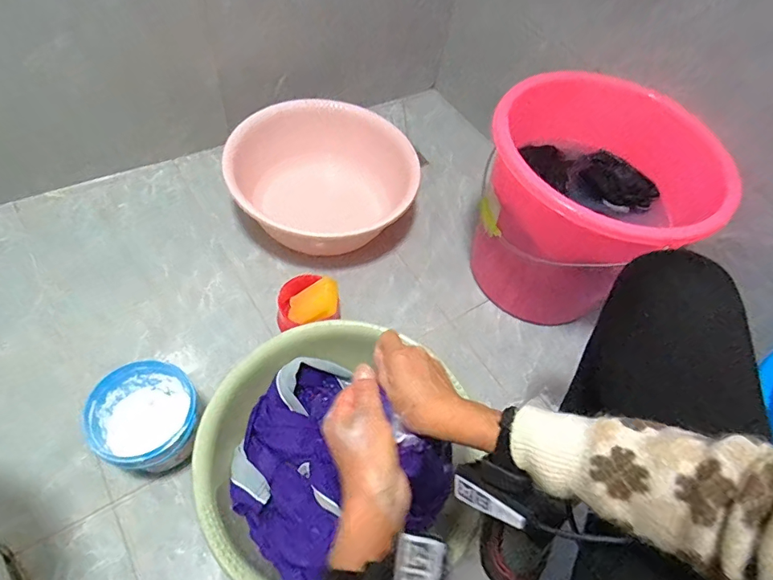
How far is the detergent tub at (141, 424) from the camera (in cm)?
63.3
